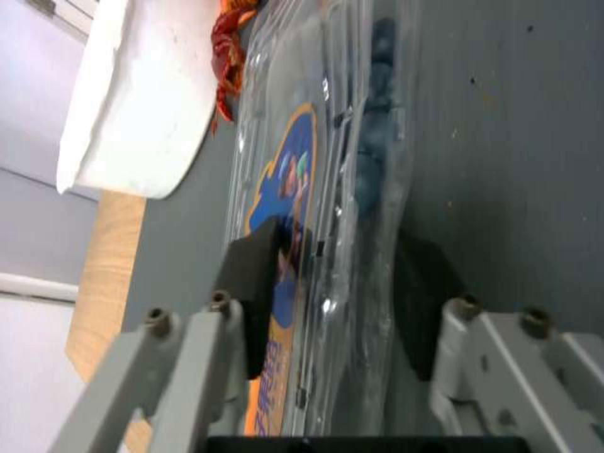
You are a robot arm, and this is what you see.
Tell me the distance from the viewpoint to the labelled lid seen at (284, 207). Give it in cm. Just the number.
13.9
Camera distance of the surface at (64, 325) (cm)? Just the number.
62.6
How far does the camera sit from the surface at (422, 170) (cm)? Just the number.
12.9
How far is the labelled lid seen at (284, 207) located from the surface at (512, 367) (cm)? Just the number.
9.7
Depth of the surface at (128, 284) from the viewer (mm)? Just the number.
378
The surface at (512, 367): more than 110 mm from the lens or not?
no
